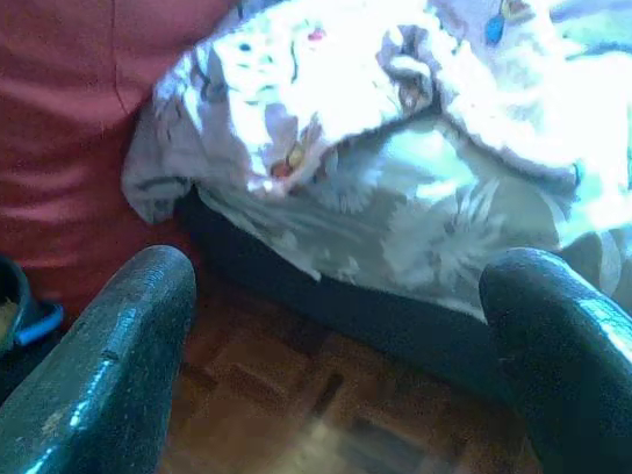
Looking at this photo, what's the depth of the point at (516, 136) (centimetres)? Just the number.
48.2
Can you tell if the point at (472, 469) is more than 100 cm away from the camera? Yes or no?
No.
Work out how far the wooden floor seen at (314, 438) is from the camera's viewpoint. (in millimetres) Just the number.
735
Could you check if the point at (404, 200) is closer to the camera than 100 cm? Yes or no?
Yes.
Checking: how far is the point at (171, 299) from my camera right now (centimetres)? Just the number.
8.3
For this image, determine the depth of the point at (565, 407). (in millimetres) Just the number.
73
